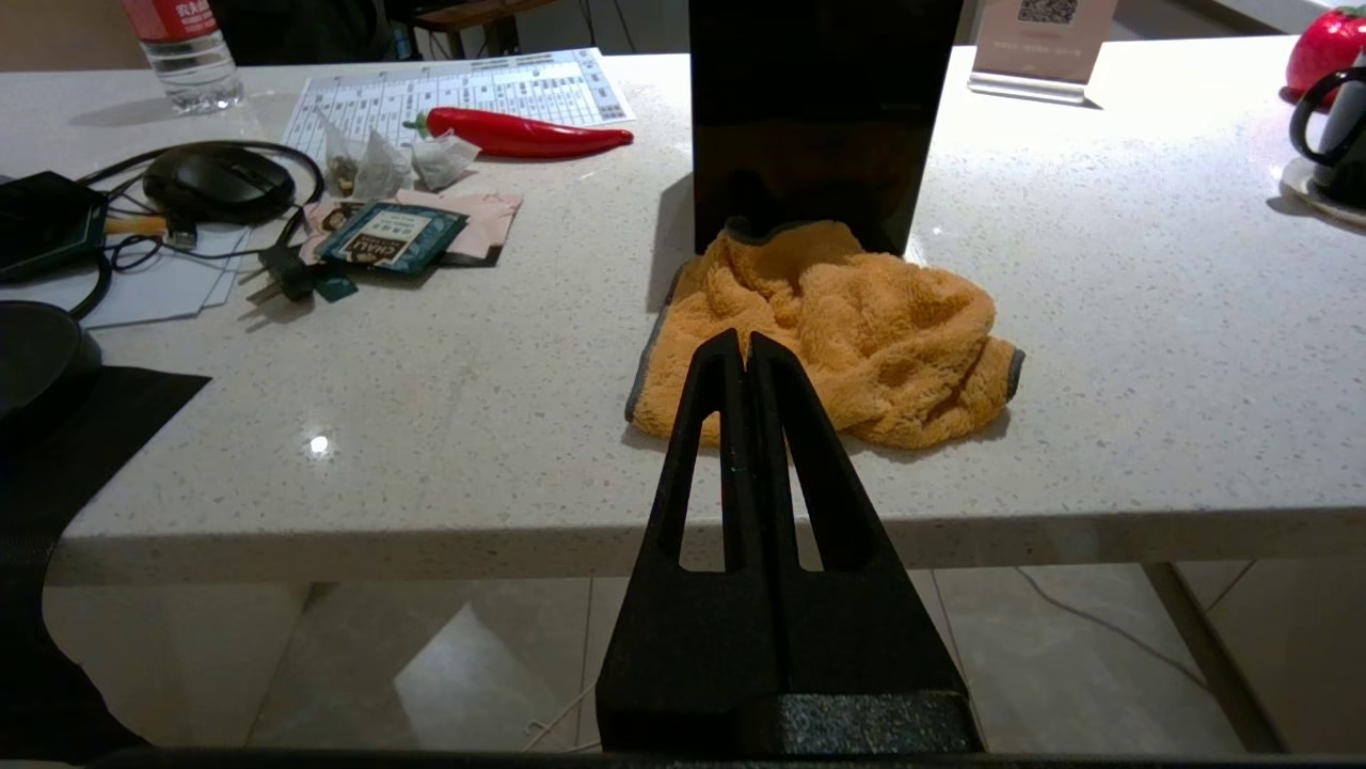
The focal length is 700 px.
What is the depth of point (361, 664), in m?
1.164
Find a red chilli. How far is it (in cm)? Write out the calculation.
Position in the image: (523, 132)
Endpoints: (417, 123), (611, 150)
Apparent size = sqrt((611 - 417)^2 + (150 - 123)^2) = 196 px
Physical size ≈ 16.1 cm
Depth = focal length * physical size / apparent size = 700 * 16.1 / 196 = 57.5 cm
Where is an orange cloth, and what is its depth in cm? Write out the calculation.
Position in the image: (843, 342)
Endpoints: (654, 325), (1009, 342)
Apparent size = sqrt((1009 - 654)^2 + (342 - 325)^2) = 355 px
Physical size ≈ 18.3 cm
Depth = focal length * physical size / apparent size = 700 * 18.3 / 355 = 36.1 cm
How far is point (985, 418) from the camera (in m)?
0.325
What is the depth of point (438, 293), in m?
0.425
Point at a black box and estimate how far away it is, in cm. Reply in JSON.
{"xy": [822, 107], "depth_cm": 37.5}
